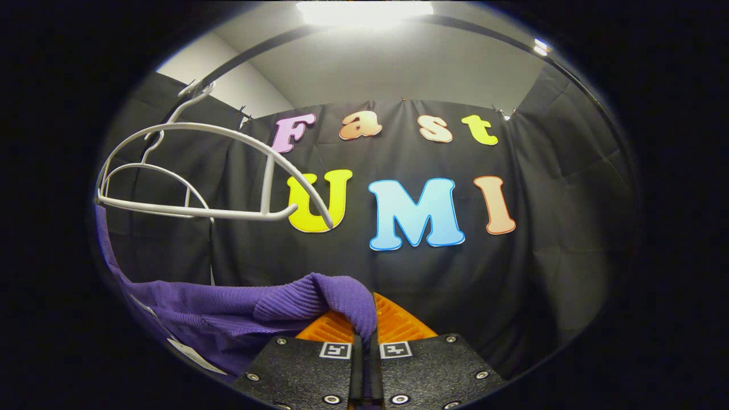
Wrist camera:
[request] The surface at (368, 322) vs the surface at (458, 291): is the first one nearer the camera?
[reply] yes
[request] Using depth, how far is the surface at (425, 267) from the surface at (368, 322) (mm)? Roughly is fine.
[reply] 557 mm
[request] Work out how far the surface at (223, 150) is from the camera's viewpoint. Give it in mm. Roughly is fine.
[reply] 874 mm
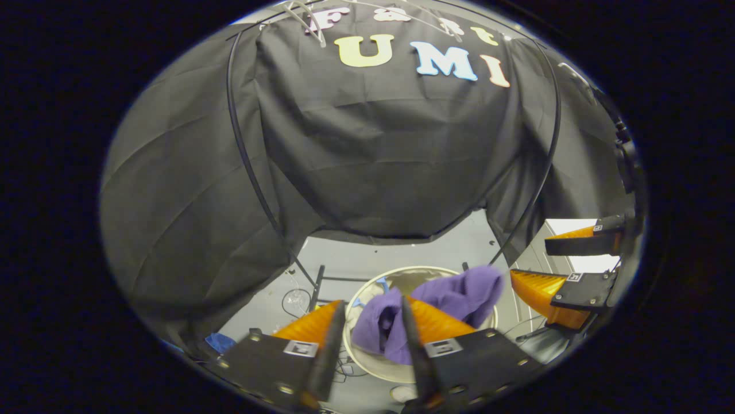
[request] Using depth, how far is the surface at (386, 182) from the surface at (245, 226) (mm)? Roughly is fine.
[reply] 840 mm
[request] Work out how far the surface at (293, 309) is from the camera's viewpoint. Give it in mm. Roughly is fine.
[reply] 801 mm
